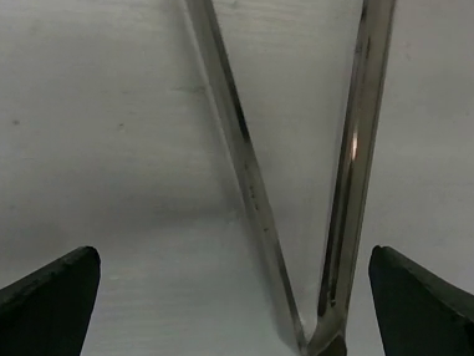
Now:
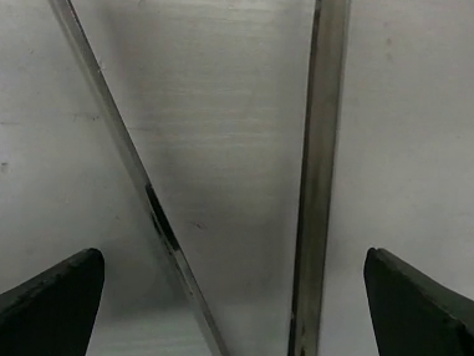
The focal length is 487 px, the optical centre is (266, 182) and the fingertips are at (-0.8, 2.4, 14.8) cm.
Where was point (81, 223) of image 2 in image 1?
[173, 174]
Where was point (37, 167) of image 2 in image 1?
[145, 128]
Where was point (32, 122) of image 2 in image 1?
[146, 92]
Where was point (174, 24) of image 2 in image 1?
[257, 22]
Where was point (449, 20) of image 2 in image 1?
[455, 29]
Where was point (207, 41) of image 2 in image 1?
[279, 37]
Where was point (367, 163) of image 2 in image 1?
[388, 140]
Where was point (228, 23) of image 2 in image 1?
[295, 23]
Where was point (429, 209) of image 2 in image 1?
[431, 179]
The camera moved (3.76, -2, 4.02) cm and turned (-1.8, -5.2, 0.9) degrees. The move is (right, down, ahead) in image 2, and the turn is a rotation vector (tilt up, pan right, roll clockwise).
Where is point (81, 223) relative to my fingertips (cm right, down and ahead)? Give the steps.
In image 1: (173, 174)
Lens distortion: small
Without the rotation = (173, 174) rotated by (1.8, 5.2, -0.9) degrees = (218, 160)
Disparity in x = 218 − 81 = 137 px
Pixels from centre = 218 − 266 = -48 px
Depth = (focal length × move right − pixels from centre × move ahead) ÷ disparity = (487 × 3.76 − (-48) × 4.02) ÷ 137 = (1831.12 − (-192.96)) ÷ 137 = 2024.08 ÷ 137 = 14.8 cm
Right of the camera = (x − centre x) × depth ÷ focal length = (81 − 266) × 14.8 ÷ 487 = -5.6 cm
Down from the camera = (y − centre y) × depth ÷ focal length = (223 − 182) × 14.8 ÷ 487 = 1.2 cm
Offset = (right, down, depth) − fingertips = (-5.6, 1.2, 14.8) − (-0.8, 2.4, 14.8) = (-4.8, -1.2, 0.0) cm
Is that point where the fingertips would close? maybe
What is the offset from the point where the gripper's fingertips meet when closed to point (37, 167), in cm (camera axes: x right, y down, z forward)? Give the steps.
In image 1: (145, 128)
Lens distortion: small
Without the rotation = (145, 128) rotated by (1.8, 5.2, -0.9) degrees = (190, 115)
Disparity in x = 190 − 37 = 153 px
Pixels from centre = 190 − 266 = -76 px
Depth = (focal length × move right − pixels from centre × move ahead) ÷ disparity = (487 × 3.76 − (-76) × 4.02) ÷ 153 = (1831.12 − (-305.52)) ÷ 153 = 2136.64 ÷ 153 = 14.0 cm
Right of the camera = (x − centre x) × depth ÷ focal length = (37 − 266) × 14.0 ÷ 487 = -6.6 cm
Down from the camera = (y − centre y) × depth ÷ focal length = (167 − 182) × 14.0 ÷ 487 = -0.4 cm
Offset = (right, down, depth) − fingertips = (-6.6, -0.4, 14.0) − (-0.8, 2.4, 14.8) = (-5.8, -2.8, -0.8) cm
Is that point where the fingertips would close? no
